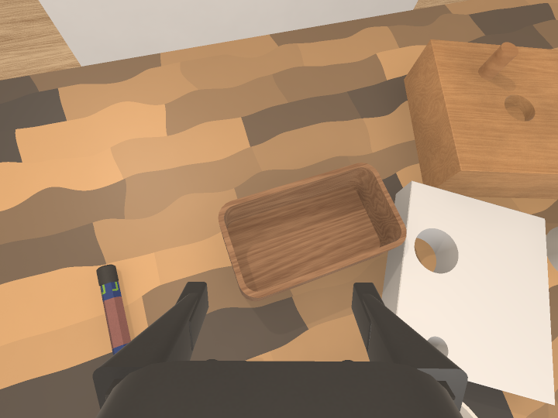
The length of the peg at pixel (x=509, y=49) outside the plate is 0.9 inches.
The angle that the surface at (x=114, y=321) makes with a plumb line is 89 degrees.
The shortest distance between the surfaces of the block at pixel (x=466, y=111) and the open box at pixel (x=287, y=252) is 2.0 inches.
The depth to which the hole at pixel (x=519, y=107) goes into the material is 0.3 inches.
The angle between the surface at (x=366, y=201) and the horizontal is 89 degrees.
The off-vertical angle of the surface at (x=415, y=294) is 90 degrees.
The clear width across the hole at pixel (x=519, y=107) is 0.9 inches.
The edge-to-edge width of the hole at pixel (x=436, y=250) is 1.2 inches.
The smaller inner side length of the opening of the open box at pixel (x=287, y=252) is 2.1 inches.
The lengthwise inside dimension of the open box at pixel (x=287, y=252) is 4.0 inches.
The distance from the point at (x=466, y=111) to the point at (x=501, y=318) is 5.5 inches.
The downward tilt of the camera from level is 70 degrees.
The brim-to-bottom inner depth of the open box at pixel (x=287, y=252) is 1.3 inches.
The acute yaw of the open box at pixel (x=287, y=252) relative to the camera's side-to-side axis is 20 degrees.
